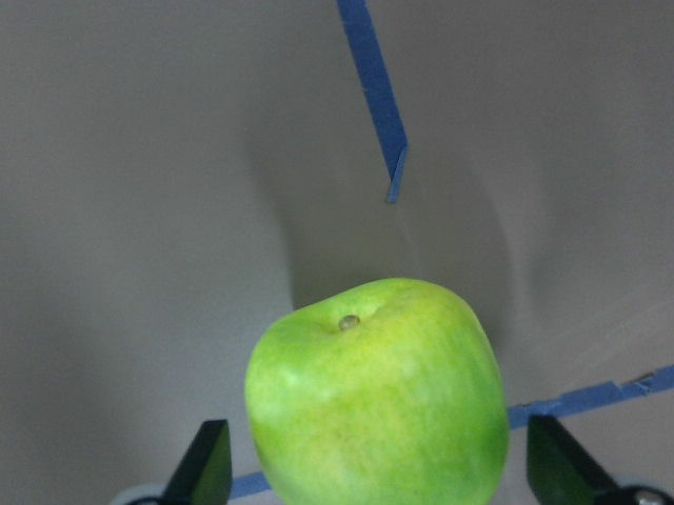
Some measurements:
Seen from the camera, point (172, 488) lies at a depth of 11.1 centimetres.
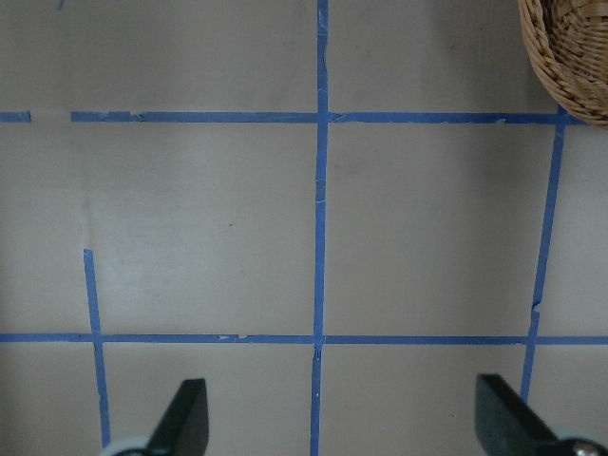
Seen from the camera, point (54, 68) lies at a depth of 42.7 centimetres.
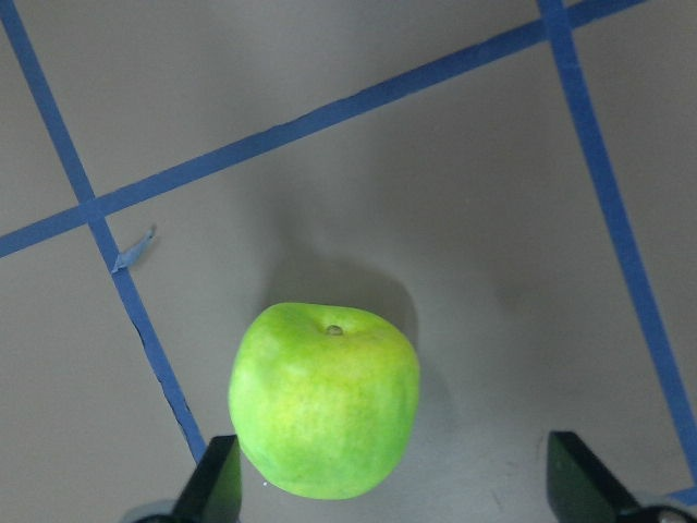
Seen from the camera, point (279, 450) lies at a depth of 18.7 centimetres.
